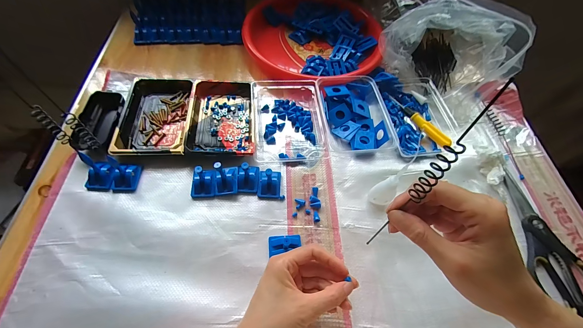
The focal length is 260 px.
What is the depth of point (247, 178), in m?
0.36
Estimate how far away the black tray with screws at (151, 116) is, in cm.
43.7
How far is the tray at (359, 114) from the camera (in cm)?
45.3
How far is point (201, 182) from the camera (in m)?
0.36
